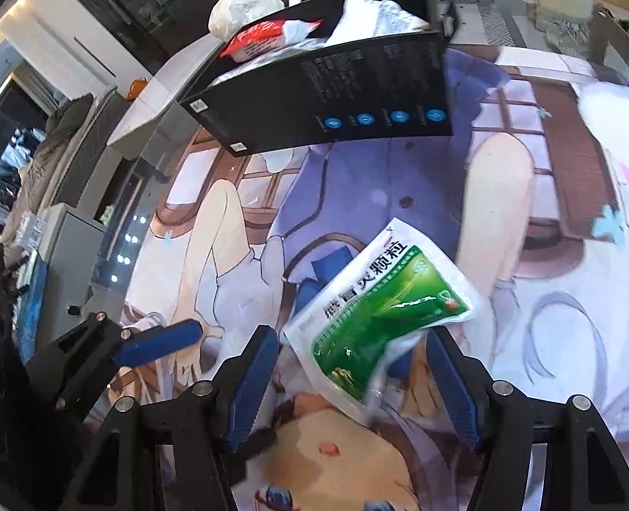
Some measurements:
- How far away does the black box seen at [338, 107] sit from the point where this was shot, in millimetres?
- 153mm
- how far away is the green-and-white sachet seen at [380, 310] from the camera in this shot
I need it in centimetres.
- 13.7cm
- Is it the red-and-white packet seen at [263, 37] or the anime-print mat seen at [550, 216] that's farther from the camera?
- the red-and-white packet
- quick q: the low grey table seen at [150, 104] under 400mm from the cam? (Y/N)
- N
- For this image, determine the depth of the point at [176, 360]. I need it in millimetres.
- 193mm
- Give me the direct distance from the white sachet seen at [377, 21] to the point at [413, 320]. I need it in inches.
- 6.6in
